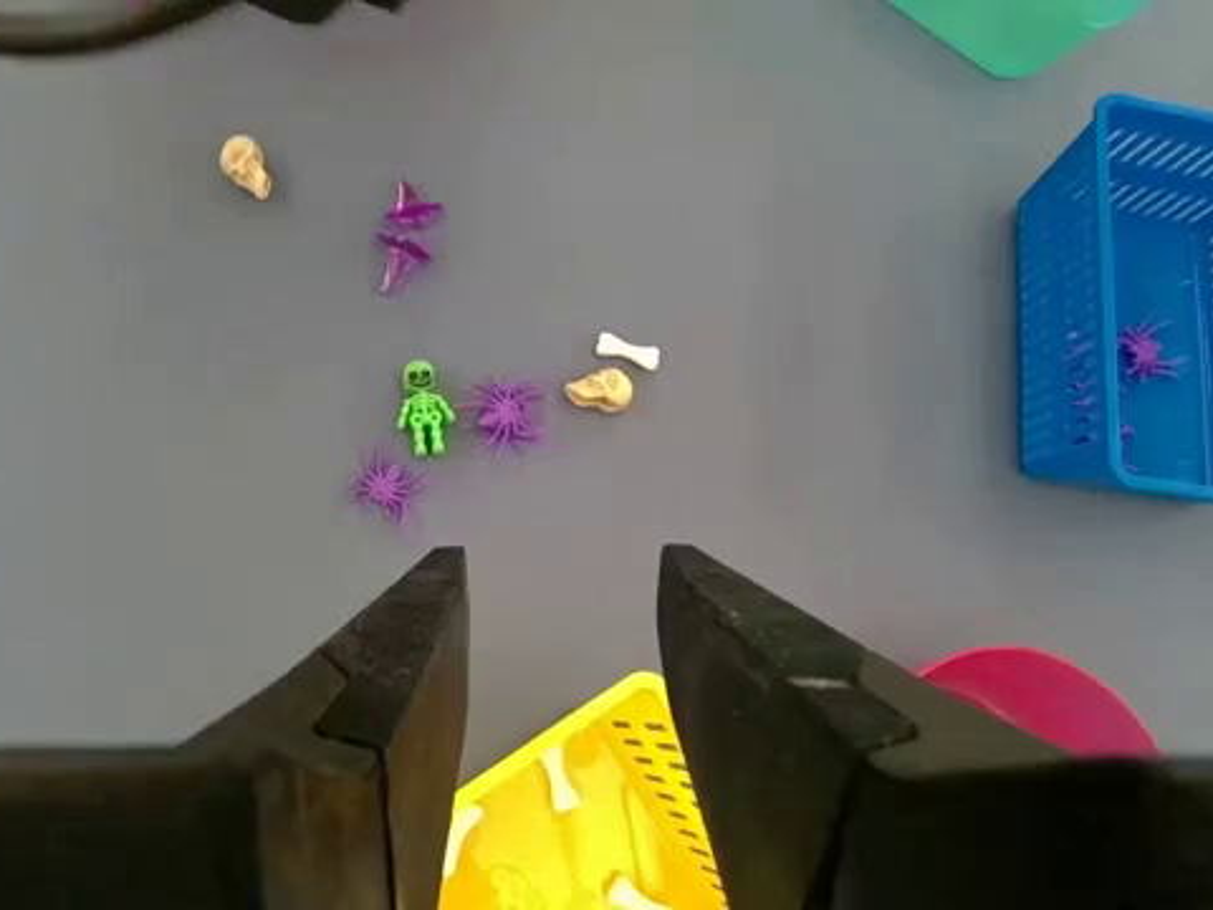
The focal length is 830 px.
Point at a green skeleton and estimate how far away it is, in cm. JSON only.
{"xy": [418, 403], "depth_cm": 30.0}
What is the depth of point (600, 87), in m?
0.346
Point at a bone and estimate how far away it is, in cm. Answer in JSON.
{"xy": [625, 352], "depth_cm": 32.1}
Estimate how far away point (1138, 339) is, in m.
0.352
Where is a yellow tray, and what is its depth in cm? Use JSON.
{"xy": [582, 784], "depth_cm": 29.1}
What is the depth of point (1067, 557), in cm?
33.3
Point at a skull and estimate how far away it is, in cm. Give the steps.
Location: (248, 168)
Edges: (223, 142), (271, 191)
Size in the image = √((271 - 223)² + (191 - 142)²) = 69 px
Physical size ≈ 2.4 cm
Distance = focal length × physical size / size in the image = 830 × 2.4 / 69 = 28.9 cm
